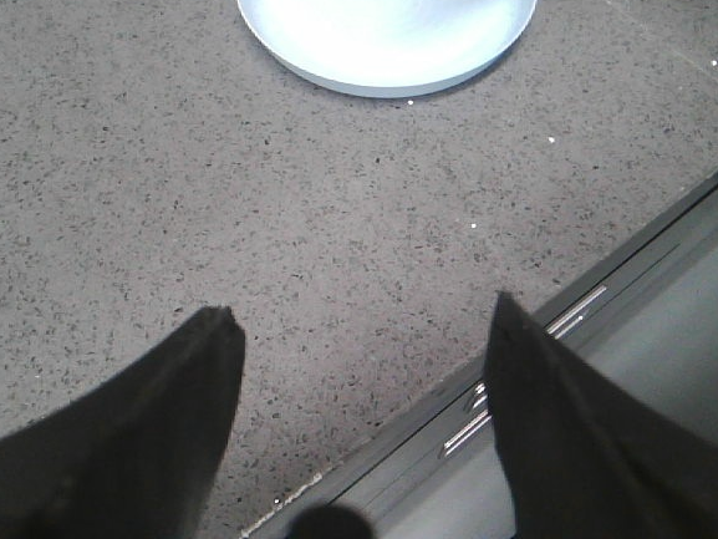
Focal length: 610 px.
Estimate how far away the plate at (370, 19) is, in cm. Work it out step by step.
Physical size ≈ 16.6 cm
Opposite edges: (244, 19), (529, 19)
Size in the image = 529 − 244 = 285 px
Distance = focal length × physical size ÷ size in the image = 610 × 16.6 ÷ 285 = 35.5 cm
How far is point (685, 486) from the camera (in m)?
0.07
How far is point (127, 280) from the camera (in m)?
0.29
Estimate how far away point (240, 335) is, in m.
0.12
